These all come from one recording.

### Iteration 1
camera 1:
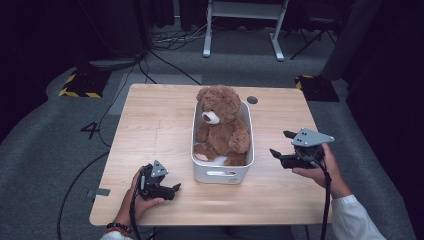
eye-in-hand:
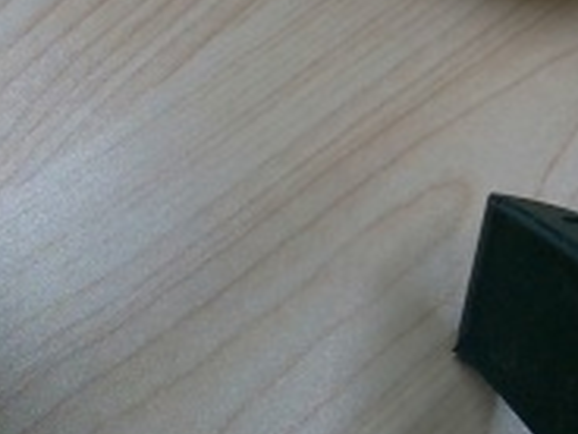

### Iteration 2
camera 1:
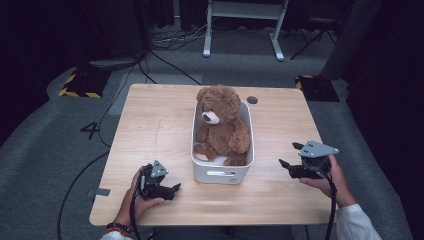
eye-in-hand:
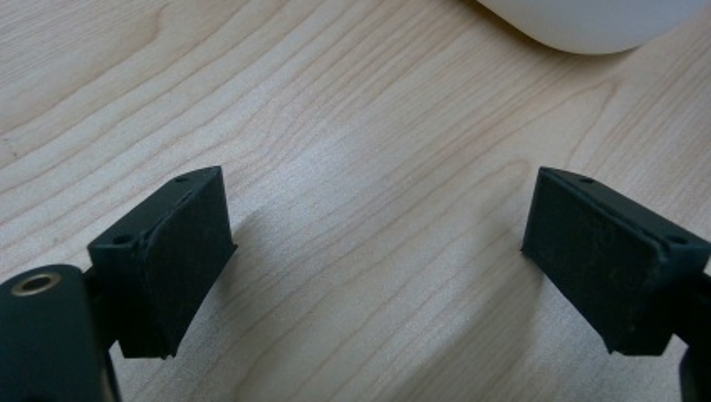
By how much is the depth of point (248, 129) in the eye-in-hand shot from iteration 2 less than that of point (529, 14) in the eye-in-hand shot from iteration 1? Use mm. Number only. 28
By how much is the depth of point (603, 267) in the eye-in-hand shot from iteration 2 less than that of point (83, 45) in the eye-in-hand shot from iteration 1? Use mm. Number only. 50
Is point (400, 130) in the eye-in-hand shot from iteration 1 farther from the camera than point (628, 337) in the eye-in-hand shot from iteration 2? yes
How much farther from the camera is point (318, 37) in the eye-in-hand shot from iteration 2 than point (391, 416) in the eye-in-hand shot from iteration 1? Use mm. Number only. 29
